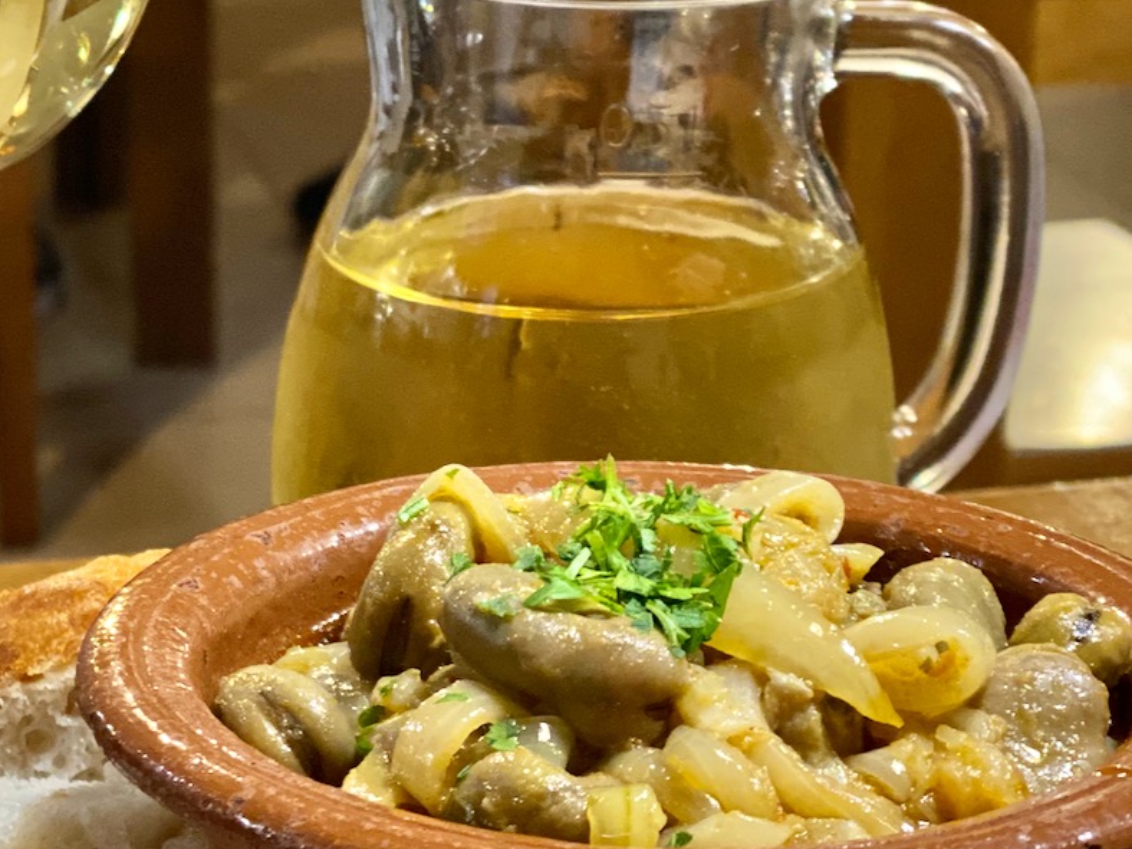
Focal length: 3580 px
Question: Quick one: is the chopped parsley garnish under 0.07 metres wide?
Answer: yes

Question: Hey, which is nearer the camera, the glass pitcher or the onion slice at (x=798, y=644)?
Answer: onion slice

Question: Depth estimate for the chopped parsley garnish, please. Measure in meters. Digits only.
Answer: 0.522

